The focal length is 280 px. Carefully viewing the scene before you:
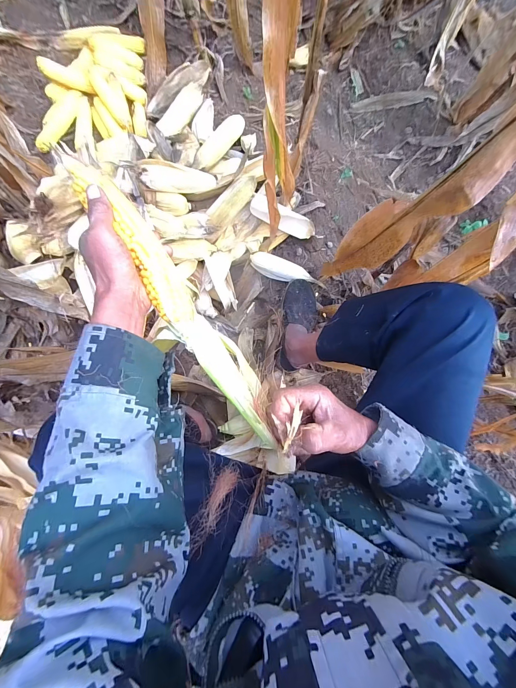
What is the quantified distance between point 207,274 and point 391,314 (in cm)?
53.0

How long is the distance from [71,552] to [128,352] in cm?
16.9

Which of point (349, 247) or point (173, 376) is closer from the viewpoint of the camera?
point (349, 247)

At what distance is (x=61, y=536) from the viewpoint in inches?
8.59

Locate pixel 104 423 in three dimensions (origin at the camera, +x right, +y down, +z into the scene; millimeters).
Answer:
(-144, 74, 259)

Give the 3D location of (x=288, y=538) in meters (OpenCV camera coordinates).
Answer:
(0.041, 0.264, 0.376)

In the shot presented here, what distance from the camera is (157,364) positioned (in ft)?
1.073

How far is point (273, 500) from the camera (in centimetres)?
39.9

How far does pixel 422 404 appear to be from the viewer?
40.6cm

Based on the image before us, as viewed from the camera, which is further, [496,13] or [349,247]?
[496,13]

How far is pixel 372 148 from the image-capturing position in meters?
1.077

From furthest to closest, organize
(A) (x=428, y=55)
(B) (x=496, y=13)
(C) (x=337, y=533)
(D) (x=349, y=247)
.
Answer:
(B) (x=496, y=13) > (A) (x=428, y=55) > (D) (x=349, y=247) > (C) (x=337, y=533)

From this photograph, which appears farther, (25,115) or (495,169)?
(25,115)

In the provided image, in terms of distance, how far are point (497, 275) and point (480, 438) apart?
0.582 m

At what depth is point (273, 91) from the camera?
480 millimetres

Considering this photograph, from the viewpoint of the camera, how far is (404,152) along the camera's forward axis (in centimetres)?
107.3

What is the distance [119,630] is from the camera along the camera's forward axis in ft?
0.640

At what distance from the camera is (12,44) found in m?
0.986

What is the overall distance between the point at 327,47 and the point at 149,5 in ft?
2.279

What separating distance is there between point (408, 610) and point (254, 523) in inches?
9.31

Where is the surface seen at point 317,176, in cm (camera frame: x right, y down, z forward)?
(21.1, -59.9, 98.9)

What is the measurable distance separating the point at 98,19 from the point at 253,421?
164.0 centimetres

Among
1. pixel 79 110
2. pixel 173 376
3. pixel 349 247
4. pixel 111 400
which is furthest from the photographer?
pixel 79 110
